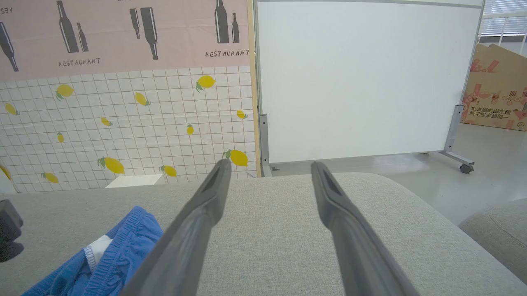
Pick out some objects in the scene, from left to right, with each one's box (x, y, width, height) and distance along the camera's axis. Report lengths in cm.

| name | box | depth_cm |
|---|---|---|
| lemon print curtain | [0, 67, 257, 125] | 90.1 |
| blue shorts | [23, 206, 140, 90] | 22.9 |
| whiteboard | [257, 2, 224, 161] | 100.9 |

